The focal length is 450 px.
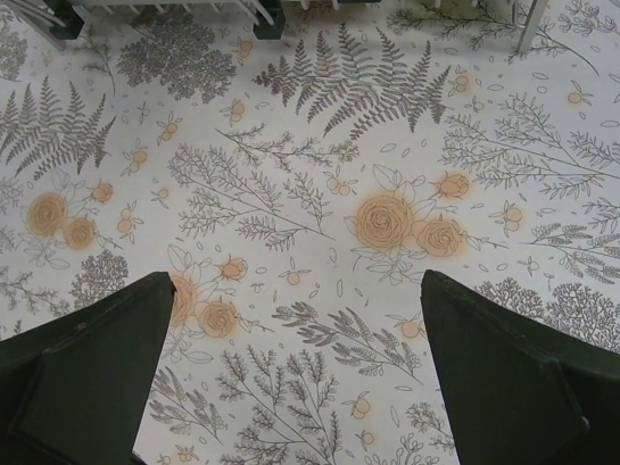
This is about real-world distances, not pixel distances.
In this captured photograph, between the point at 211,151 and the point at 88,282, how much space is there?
0.147 metres

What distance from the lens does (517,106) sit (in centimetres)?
32.5

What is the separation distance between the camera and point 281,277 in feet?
1.084

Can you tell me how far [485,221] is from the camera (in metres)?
0.312

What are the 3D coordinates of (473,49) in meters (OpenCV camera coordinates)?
(0.125, -0.140, 0.340)

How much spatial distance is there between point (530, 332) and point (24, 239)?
1.356ft

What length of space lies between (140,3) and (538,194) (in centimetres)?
32.6

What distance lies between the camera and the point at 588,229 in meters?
0.298

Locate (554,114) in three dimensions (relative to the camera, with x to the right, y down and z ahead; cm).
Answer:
(17.4, -8.4, 31.8)

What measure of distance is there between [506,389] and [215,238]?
28.3 cm

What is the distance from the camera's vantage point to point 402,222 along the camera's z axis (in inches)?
12.70

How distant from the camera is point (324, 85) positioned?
358 mm

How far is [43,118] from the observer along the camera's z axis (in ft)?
1.335

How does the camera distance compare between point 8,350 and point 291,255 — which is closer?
point 8,350

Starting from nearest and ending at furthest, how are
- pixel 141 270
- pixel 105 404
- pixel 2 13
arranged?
pixel 105 404 → pixel 141 270 → pixel 2 13

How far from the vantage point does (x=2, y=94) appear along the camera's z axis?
1.389ft

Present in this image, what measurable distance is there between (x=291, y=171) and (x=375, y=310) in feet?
0.405

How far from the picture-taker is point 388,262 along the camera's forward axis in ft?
1.044

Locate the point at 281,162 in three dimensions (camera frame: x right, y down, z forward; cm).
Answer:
(-2.2, -5.6, 35.1)

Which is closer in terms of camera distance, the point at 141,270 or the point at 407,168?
the point at 407,168

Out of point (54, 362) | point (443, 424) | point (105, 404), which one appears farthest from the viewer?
point (443, 424)

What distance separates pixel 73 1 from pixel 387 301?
1.106 ft

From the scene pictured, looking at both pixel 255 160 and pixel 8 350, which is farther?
pixel 255 160
